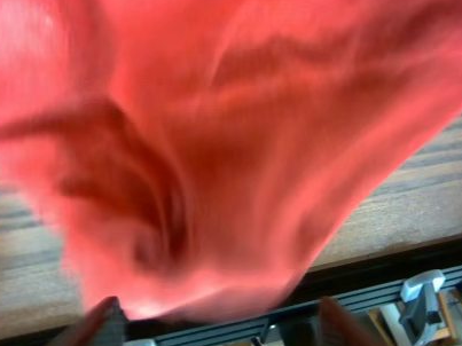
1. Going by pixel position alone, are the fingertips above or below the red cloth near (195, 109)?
The fingertips appear below the red cloth near (195, 109) in the photo.
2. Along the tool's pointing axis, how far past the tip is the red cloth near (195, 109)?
Still 4.4 cm.
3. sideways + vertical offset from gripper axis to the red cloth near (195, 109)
You'd move 0.8 cm to the left and 4.2 cm up.
